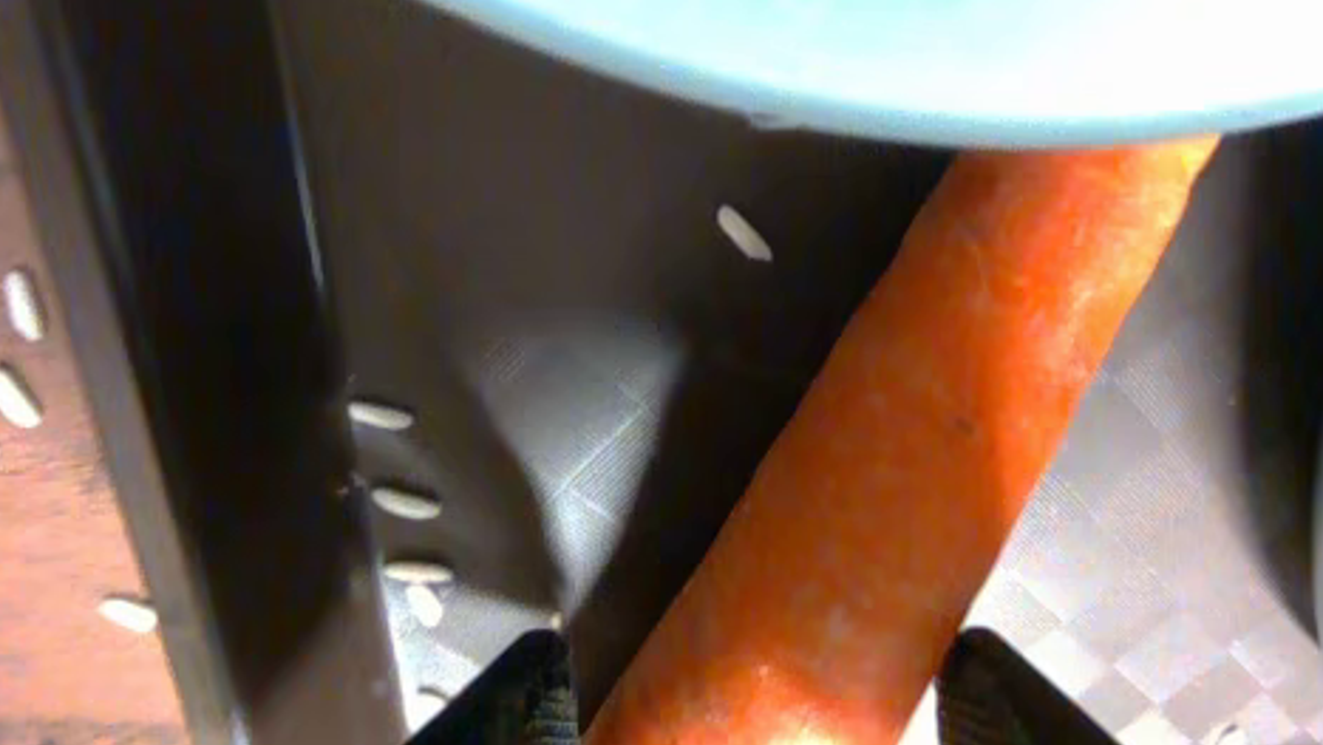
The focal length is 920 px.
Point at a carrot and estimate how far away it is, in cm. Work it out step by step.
Location: (760, 703)
Endpoints: (785, 428), (992, 561)
Size in the image = sqrt((992 - 785)^2 + (561 - 428)^2) = 246 px
Physical size ≈ 2.3 cm
Depth = focal length * physical size / size in the image = 920 * 2.3 / 246 = 8.6 cm
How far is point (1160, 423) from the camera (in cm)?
10.7
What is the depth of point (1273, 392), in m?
0.108
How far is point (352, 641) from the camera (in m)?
0.102
